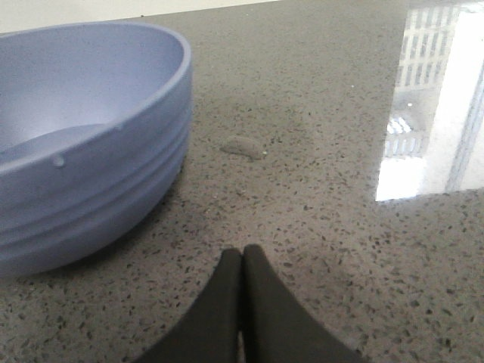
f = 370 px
1. Which side would I find the bowl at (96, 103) on relative to my fingers, left or right?
Left.
2. I need the approach-axis distance from the fingertips to the bowl. Round it.
14 cm.
